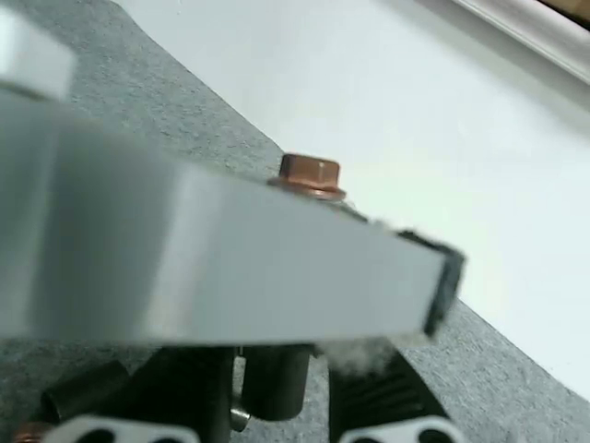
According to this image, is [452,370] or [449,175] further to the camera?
[449,175]

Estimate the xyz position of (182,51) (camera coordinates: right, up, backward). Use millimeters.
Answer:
(-170, 236, -576)

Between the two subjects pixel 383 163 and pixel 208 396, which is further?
pixel 383 163

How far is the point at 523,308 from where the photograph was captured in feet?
1.410

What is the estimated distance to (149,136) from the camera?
0.397 metres

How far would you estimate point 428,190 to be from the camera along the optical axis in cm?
45.0

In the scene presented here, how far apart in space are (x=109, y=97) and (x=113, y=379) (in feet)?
1.031

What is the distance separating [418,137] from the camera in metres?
0.442

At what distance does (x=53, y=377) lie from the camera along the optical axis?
7.58 inches

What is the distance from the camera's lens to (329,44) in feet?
1.536

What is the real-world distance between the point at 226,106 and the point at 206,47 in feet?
0.284

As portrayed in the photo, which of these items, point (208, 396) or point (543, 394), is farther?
point (543, 394)

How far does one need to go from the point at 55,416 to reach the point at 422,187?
1.248 feet

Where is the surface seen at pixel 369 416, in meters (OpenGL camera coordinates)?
(0.012, -0.038, -0.081)

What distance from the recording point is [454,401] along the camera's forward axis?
0.323 m

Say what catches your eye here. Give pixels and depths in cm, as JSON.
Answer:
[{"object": "dark sleeve", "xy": [276, 376], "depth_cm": 11.2}]

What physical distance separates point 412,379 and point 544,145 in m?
0.372

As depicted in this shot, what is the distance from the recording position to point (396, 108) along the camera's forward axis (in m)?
0.446
